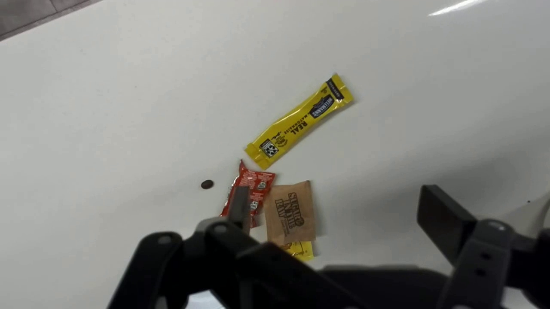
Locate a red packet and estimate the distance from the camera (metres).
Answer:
(258, 182), 0.295 metres

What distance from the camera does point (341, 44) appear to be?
0.275 m

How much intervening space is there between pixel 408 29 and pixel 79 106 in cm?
29.2

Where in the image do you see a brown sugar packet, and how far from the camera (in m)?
(290, 212), 0.309 m

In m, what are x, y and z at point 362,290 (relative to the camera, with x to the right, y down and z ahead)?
(0.023, 0.036, 0.085)

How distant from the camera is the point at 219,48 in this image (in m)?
0.266

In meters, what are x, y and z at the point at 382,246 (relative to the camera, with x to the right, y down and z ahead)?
(0.116, 0.100, 0.348)

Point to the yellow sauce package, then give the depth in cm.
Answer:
[299, 122], 28.1 cm

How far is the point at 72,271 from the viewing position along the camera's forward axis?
0.318 meters

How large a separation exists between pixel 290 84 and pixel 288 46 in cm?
3.3

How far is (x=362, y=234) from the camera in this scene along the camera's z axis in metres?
0.340

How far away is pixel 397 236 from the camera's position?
1.137ft

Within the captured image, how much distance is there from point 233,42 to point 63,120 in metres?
0.161

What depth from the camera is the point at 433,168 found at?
0.324 metres

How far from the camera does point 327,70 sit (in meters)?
0.280

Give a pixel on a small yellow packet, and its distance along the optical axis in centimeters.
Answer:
(303, 251), 32.5 centimeters

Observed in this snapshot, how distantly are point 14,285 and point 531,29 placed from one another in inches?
21.87

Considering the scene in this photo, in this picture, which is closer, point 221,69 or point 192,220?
point 221,69

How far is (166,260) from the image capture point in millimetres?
97

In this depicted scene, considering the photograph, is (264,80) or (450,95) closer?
(264,80)

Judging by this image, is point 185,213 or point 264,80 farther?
point 185,213
